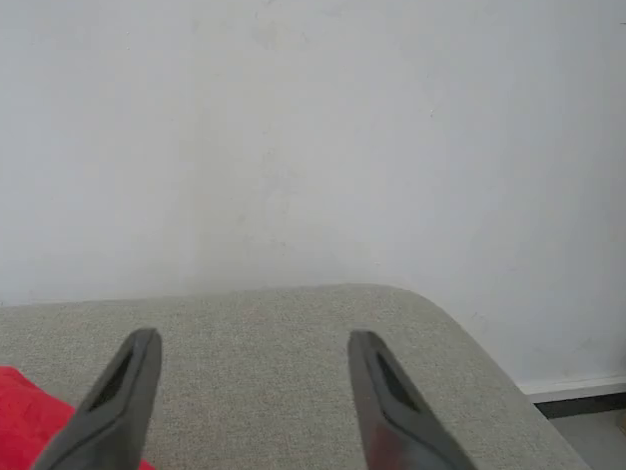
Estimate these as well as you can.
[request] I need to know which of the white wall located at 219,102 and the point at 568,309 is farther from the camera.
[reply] The point at 568,309.
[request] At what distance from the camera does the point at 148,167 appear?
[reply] Roughly 19.1in.
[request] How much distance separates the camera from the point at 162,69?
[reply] Roughly 17.7in.
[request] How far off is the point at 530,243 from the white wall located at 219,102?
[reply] Roughly 16.7in.
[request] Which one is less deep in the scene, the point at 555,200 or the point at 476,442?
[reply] The point at 476,442.
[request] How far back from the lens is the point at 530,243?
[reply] Roughly 25.7in.
